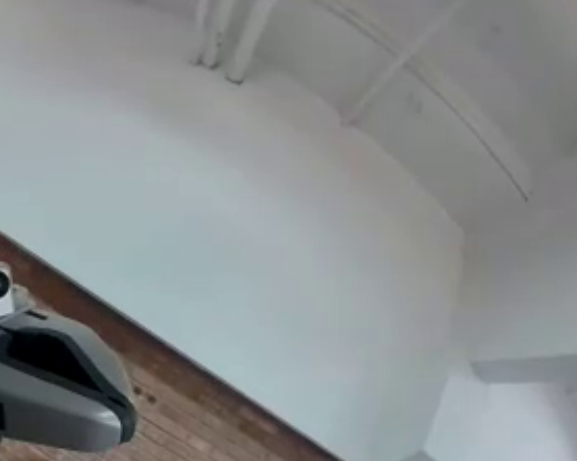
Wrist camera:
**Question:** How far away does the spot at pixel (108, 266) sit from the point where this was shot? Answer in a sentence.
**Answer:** The estimated depth of the spot at pixel (108, 266) from the camera is 1.05 m.

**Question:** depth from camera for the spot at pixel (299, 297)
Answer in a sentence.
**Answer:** Looking through the camera, the spot at pixel (299, 297) is about 1.37 m away.

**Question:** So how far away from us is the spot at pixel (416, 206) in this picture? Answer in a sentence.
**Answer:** The scene depth at the spot at pixel (416, 206) is 1.99 m.

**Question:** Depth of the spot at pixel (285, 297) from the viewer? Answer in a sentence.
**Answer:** Measured from the camera, the spot at pixel (285, 297) is 1.33 m away.

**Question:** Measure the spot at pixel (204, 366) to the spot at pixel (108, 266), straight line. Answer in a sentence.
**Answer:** Measured point to point, the spot at pixel (204, 366) and the spot at pixel (108, 266) are 0.53 m apart.

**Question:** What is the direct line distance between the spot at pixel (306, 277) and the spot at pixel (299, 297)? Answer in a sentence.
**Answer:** The direct distance between the spot at pixel (306, 277) and the spot at pixel (299, 297) works out to 0.10 m.

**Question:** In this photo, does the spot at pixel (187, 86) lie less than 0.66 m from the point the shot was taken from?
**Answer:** nope

